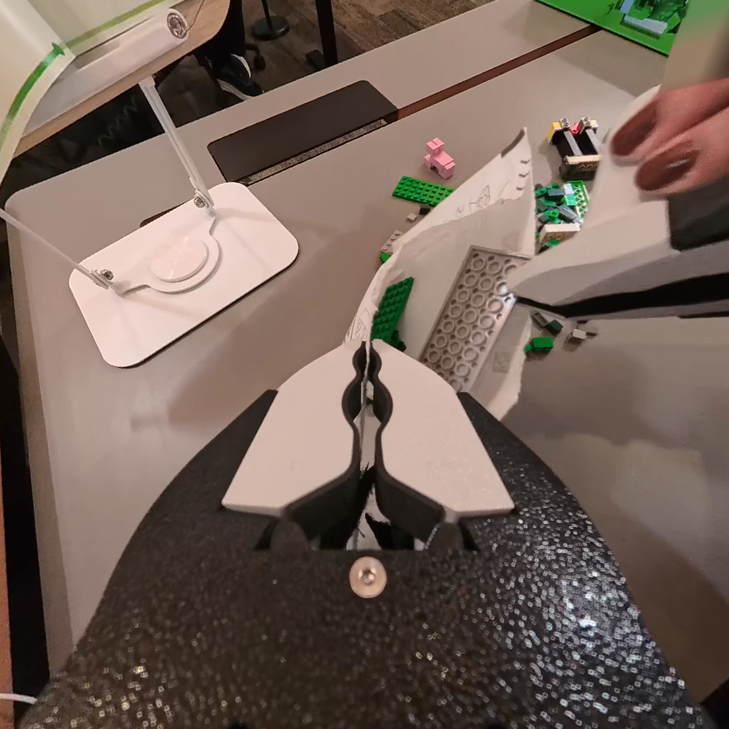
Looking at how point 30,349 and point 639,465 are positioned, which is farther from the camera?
point 30,349

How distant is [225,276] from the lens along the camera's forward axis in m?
0.327

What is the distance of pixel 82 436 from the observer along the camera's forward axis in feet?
0.897

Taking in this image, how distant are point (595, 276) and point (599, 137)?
42.6 centimetres

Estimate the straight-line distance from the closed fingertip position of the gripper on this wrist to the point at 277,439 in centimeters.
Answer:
7.4

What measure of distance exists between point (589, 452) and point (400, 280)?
0.215 m

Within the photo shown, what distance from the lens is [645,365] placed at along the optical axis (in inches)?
10.24

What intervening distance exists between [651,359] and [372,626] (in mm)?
329

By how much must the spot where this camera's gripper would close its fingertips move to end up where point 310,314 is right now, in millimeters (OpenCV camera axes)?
(-54, -41, 162)

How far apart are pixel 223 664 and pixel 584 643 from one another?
5.0 centimetres

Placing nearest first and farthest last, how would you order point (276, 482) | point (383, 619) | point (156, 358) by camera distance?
1. point (383, 619)
2. point (276, 482)
3. point (156, 358)

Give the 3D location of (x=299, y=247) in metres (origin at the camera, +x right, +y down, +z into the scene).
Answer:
(-0.072, -0.130, 0.340)

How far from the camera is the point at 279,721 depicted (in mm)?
37

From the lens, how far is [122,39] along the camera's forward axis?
191 mm

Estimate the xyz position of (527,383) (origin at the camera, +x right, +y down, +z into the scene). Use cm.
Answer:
(13.9, 1.6, 26.2)

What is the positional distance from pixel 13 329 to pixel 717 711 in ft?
2.161

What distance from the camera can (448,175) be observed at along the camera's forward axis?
0.361 meters

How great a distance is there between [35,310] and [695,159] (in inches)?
20.00

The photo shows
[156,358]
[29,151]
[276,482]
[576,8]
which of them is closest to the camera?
[276,482]

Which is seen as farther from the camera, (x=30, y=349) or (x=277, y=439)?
(x=30, y=349)

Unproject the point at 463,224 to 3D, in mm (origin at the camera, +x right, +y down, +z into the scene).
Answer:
(42, -59, 129)

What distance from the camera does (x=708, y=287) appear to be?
0.320 feet

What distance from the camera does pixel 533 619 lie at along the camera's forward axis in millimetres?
45

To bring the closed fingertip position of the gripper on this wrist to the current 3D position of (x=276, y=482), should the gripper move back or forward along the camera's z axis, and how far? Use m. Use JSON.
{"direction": "back", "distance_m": 0.075}

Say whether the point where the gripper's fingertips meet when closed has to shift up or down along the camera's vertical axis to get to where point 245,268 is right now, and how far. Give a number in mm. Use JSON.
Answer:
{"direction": "up", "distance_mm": 94}

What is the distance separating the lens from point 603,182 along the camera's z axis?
0.321 feet
